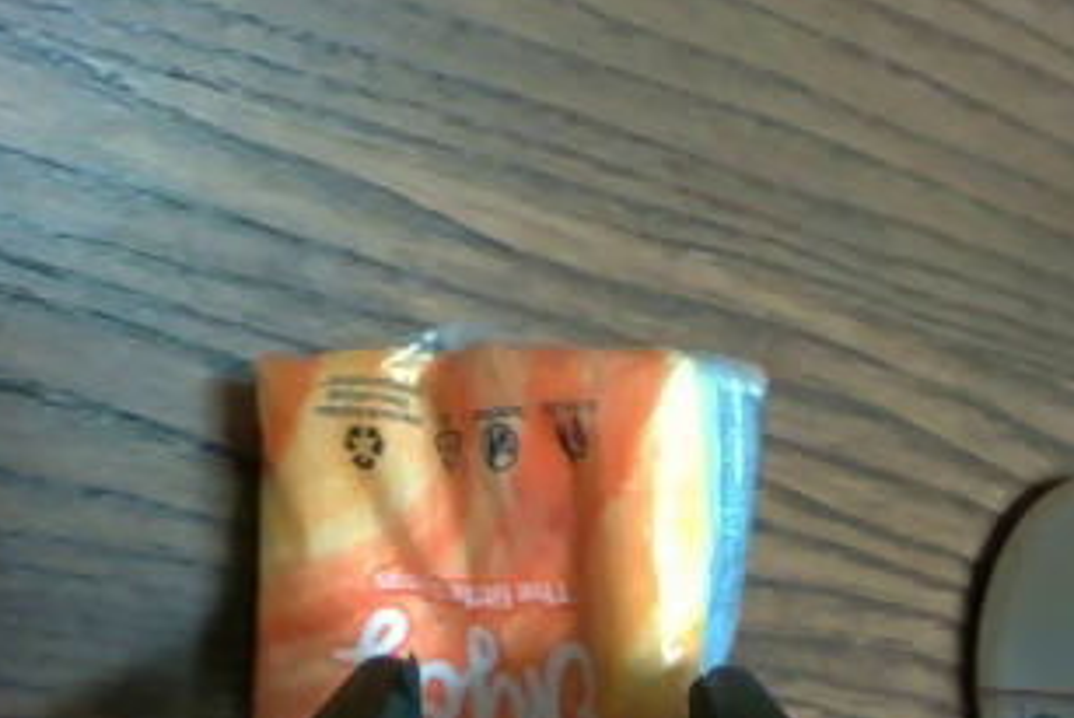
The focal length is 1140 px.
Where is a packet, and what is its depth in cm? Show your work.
Position in the image: (512, 481)
Edge pixels: (258, 626), (726, 654)
Apparent size = sqrt((726 - 258)^2 + (654 - 626)^2) = 469 px
Real size ≈ 4.5 cm
Depth = focal length * real size / apparent size = 1140 * 4.5 / 469 = 10.9 cm
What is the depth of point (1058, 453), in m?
0.21
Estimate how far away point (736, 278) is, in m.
0.17
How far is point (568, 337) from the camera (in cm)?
15.8
